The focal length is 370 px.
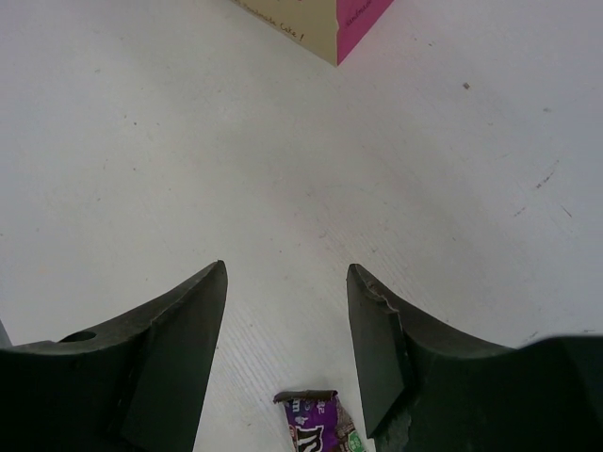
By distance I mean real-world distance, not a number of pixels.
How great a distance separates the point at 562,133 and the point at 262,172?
10.73 inches

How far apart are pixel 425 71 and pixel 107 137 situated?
0.32 m

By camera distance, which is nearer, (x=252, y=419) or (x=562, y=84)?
(x=252, y=419)

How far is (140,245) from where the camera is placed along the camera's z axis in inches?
13.42

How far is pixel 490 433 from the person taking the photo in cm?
4.5

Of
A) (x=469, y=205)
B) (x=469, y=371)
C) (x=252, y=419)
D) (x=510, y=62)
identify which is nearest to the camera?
(x=469, y=371)

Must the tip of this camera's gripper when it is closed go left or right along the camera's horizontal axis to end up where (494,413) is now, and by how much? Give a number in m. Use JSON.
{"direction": "right", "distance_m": 0.029}

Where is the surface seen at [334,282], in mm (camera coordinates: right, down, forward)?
(28, 43, 317)

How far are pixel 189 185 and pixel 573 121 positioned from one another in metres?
0.35

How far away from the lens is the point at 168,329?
0.279 feet

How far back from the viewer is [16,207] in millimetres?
362

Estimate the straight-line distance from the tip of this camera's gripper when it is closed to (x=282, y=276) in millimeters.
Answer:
175

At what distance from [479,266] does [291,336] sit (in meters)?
0.17

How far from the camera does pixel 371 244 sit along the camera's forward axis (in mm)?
321

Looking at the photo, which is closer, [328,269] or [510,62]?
[328,269]

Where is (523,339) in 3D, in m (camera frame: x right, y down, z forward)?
(0.178, 0.086, 0.293)

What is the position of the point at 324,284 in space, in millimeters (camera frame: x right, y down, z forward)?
(20, 46, 317)

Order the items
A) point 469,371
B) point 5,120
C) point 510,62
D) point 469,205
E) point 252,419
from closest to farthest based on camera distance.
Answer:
point 469,371 < point 252,419 < point 469,205 < point 510,62 < point 5,120

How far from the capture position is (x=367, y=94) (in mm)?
352

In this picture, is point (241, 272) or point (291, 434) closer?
point (291, 434)

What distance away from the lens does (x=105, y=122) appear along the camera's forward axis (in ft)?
1.22

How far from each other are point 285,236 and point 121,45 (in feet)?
0.92

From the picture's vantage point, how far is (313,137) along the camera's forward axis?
348 millimetres

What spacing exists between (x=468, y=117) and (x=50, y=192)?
409mm

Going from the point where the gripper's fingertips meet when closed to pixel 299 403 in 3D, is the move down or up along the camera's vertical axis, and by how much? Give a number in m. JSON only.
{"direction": "down", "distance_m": 0.112}

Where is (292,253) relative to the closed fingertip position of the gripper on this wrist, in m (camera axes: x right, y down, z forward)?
(-0.002, 0.003, 0.176)

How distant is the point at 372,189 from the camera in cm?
33.1
